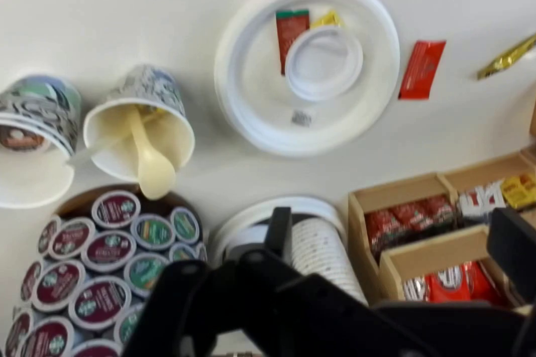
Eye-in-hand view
With fake shallow focus locked on the nearest part of the scene, which of the top paper cup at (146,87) or the yellow packet at (524,190) would look softer? The yellow packet
Turning the image 90 degrees clockwise, in which half would the top paper cup land, bottom or top? Top
To bring the yellow packet at (524,190) toward the top paper cup, should the gripper drag it rightward in the image? No
Assuming x increases rightward, does the red packet at (428,49) have a smaller x-coordinate than the image's centre pixel? No
If the red packet at (428,49) is tapped gently on its left side as the camera sees it, so it shifts a bit, are the yellow packet at (524,190) and the red packet at (428,49) closer together or further apart afterwards? Closer together
